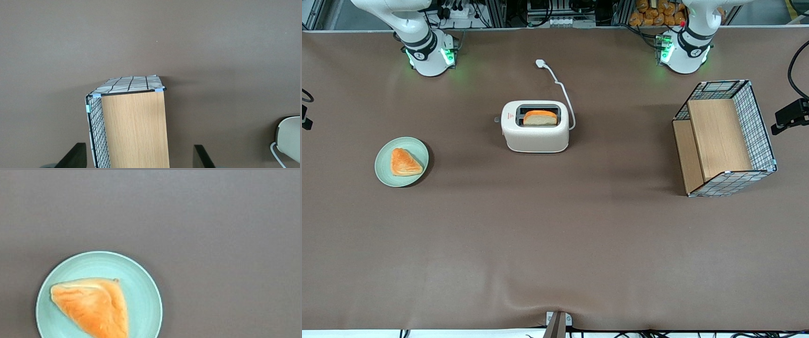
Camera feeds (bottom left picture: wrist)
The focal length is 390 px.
The depth of the triangular pastry at 92,310 is 0.611 meters.
The straight-line distance between the pale green plate at 143,328 and the triangular pastry at 92,310 is 0.095 meters.
The width of the triangular pastry at 92,310 is 0.102 meters.
